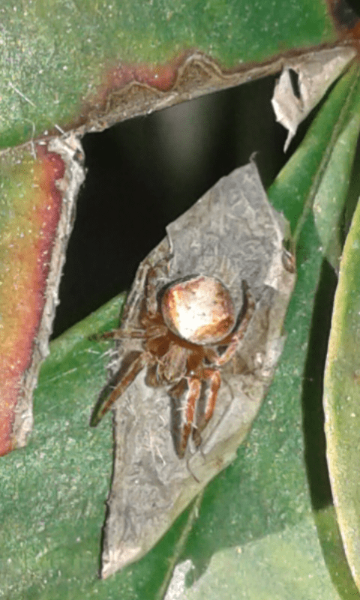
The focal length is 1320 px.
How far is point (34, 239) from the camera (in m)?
0.076
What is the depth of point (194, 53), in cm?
7.8
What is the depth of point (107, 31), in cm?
7.5
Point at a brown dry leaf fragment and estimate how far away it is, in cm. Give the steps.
Pixel: (149, 415)
Endpoints: (104, 577), (254, 166)
Apparent size = √((254 - 104)² + (577 - 166)²) = 438 px
Real size ≈ 2.6 cm
Depth = focal length · real size / apparent size = 1320 · 2.6 / 438 = 7.8 cm
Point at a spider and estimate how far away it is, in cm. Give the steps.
Pixel: (181, 347)
Endpoints: (94, 425), (213, 277)
Apparent size = √((213 - 94)² + (425 - 277)²) = 190 px
Real size ≈ 1.2 cm
Depth = focal length · real size / apparent size = 1320 · 1.2 / 190 = 8.3 cm
